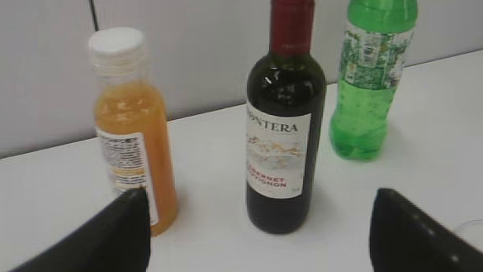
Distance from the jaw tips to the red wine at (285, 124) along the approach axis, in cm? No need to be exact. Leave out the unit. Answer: 14
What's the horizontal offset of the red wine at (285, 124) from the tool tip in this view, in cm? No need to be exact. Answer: 2 right
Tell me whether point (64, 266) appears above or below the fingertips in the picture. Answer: below
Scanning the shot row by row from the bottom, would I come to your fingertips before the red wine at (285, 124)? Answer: yes
